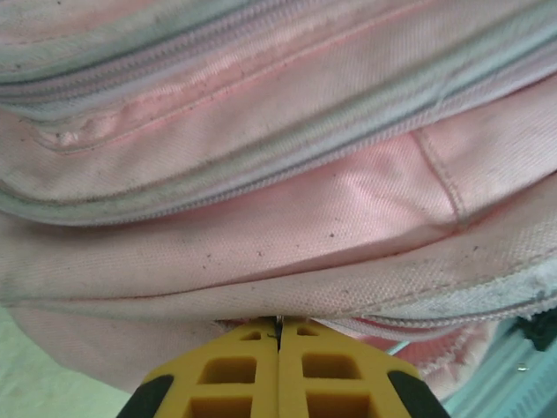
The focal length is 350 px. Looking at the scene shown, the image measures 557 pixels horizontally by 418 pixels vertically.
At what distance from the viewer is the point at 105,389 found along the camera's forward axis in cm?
21.6

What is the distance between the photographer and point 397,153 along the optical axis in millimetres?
91

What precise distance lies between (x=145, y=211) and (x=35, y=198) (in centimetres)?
3.5

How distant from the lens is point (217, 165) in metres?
0.091

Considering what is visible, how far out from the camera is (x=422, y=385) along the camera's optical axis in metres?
0.059

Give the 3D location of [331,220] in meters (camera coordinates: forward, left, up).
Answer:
(0.088, -0.013, -0.003)

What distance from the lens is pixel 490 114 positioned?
0.090 metres

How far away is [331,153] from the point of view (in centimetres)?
9.0

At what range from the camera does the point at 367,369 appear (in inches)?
2.52

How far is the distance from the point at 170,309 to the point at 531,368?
1.396 feet

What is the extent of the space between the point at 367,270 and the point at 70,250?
87mm

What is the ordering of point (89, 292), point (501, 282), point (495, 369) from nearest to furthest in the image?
point (501, 282), point (89, 292), point (495, 369)

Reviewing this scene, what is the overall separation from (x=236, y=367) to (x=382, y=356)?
0.099 feet

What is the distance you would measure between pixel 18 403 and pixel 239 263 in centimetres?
20.2

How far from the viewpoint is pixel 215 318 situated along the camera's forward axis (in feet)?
0.315

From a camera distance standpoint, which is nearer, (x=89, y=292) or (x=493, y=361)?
(x=89, y=292)

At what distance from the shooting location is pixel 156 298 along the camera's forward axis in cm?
10.0

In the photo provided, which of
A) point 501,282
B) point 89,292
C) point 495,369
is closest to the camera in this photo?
point 501,282

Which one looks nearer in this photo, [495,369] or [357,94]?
[357,94]

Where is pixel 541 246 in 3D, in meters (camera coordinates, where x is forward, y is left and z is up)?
(0.077, -0.059, -0.008)

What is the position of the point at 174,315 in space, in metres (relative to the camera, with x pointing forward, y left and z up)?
(0.097, 0.029, -0.030)

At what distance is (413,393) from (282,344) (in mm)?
28
